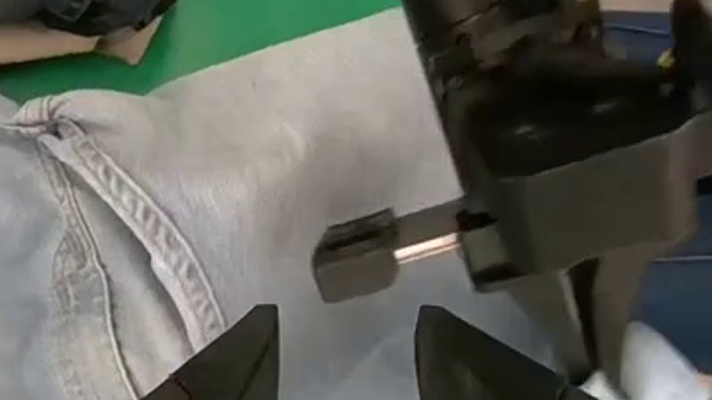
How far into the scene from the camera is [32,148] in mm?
288

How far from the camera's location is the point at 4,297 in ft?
0.910

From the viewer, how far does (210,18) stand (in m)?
0.385

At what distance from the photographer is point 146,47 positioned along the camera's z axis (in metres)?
0.358

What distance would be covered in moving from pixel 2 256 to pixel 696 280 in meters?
0.662

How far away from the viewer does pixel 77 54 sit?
348mm

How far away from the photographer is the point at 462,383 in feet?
0.259

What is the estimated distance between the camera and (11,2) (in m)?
0.289

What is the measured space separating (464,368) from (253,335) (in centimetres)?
3.1

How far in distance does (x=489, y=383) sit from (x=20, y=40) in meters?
0.343

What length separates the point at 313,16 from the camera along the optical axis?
410mm

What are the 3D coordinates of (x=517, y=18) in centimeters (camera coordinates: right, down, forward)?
(4.4, -5.0, 17.0)

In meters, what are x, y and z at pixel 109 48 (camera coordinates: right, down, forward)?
(-0.154, -0.094, 0.346)

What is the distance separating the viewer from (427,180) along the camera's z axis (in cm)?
35.2

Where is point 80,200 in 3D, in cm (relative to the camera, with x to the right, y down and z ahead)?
(-14.5, 0.0, 28.7)

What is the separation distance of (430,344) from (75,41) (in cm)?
31.9

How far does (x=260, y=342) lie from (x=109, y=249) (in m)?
0.233
